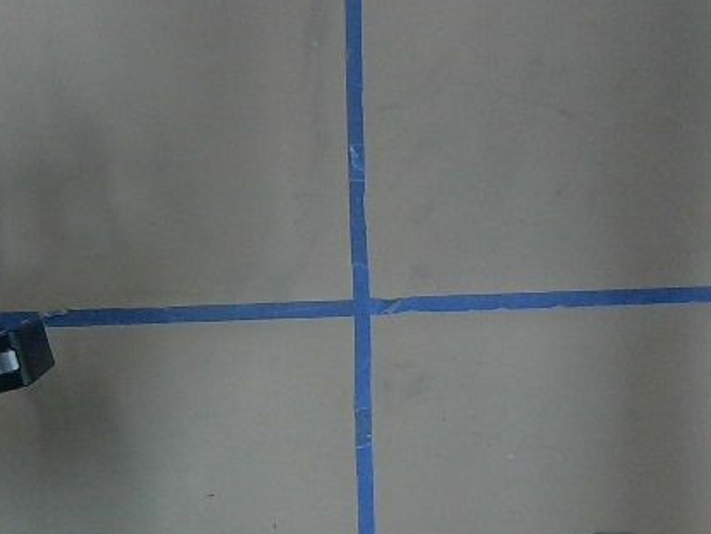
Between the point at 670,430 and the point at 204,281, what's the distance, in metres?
0.306 metres
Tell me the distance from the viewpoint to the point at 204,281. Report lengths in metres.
0.469 metres
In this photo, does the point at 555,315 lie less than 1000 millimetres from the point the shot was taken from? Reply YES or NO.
YES
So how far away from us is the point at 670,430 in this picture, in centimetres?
51.9 centimetres
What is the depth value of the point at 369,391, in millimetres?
487 millimetres
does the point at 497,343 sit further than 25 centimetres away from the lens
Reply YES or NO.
YES
